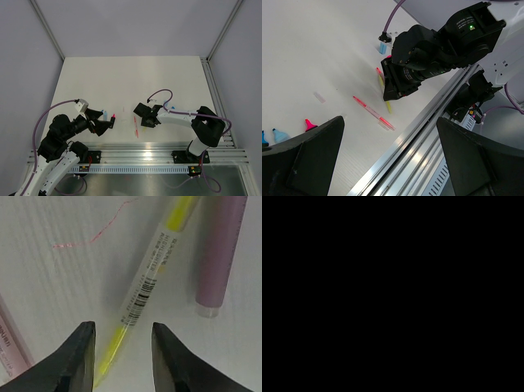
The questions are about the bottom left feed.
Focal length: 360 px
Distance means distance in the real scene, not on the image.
Prompt: Measure the point at (x=112, y=322) to the point at (x=133, y=246), straight line. Round it.
Response: 0.04 m

Prompt: Measure the purplish pen @ (x=233, y=199) to the point at (x=102, y=363), straight line. Round it.
Response: 0.10 m

Prompt: Measure the point at (x=129, y=387) to the yellow pen @ (x=175, y=222), straight line. Round it.
Response: 0.09 m

